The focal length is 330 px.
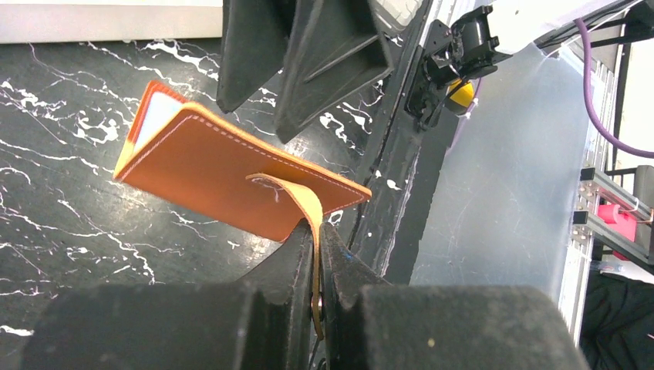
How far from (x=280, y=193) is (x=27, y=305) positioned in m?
0.361

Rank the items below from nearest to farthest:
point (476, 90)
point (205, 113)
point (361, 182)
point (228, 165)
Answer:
point (205, 113), point (228, 165), point (361, 182), point (476, 90)

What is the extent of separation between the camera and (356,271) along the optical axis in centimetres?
8.6

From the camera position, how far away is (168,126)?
11.8cm

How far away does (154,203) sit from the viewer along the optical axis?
1.305 ft

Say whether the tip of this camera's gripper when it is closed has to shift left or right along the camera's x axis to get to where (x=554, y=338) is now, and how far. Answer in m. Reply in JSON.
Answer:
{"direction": "right", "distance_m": 0.024}

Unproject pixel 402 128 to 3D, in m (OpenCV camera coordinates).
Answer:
(0.137, -0.101, 0.562)

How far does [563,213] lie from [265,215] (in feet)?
2.587

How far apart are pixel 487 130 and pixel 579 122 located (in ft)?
1.062

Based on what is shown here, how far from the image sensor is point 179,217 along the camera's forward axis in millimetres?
407

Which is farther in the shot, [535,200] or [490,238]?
[535,200]

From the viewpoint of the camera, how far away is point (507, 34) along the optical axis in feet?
1.448

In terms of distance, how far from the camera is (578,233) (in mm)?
737

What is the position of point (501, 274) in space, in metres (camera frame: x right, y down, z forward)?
(0.342, 0.164, 0.626)

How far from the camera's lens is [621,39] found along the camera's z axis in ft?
4.903

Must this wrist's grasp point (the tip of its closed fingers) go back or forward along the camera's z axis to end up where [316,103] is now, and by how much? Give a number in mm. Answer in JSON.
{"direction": "forward", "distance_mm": 47}

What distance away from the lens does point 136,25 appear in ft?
1.229

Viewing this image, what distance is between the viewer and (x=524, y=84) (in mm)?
710

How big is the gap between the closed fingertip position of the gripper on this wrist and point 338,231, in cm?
35.4

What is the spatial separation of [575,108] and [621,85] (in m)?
2.173

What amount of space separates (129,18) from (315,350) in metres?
0.470

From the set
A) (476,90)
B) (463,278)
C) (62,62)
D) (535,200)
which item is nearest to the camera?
(62,62)

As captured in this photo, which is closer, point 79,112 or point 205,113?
point 205,113

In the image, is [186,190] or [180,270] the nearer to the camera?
[186,190]

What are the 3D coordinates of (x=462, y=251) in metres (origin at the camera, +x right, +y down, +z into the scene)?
(0.252, 0.113, 0.591)

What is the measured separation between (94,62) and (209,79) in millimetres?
129

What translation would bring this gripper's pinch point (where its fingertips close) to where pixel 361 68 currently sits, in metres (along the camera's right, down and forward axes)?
(0.027, -0.090, 0.052)
